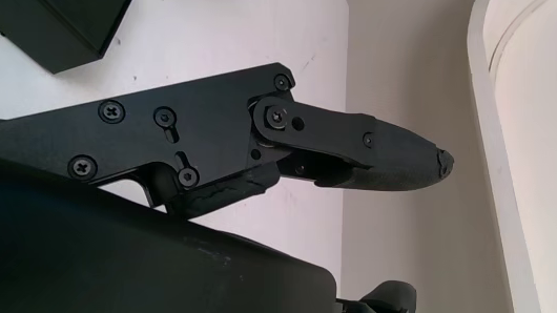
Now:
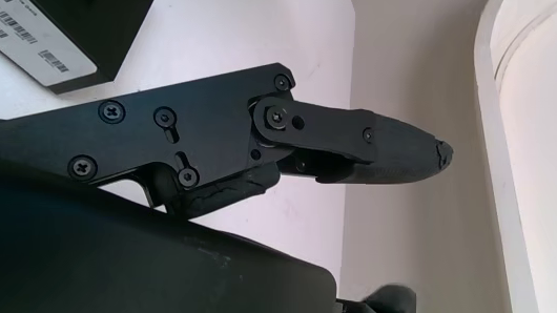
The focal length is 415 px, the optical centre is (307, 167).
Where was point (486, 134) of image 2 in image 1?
[481, 121]
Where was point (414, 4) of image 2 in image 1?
out of view
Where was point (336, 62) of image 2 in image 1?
[331, 54]
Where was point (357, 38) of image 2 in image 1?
[353, 32]
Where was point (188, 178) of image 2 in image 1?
on the gripper
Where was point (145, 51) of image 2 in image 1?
[136, 39]
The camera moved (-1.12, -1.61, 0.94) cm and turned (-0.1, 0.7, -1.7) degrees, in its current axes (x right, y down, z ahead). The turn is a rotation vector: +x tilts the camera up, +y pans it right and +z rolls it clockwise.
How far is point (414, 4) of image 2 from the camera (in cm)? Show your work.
Same point in image 1: out of view, so can't triangulate
Estimated depth ≈ 93.8 cm
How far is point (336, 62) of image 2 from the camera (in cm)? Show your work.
Same point in image 1: (331, 54)
Lens distortion: small
With the camera's turn undone = (331, 54) rotated by (0.1, -0.7, 1.7) degrees = (329, 54)
Shift in y = 54 - 62 = -8 px, too small to triangulate
Estimated depth ≈ 71.5 cm
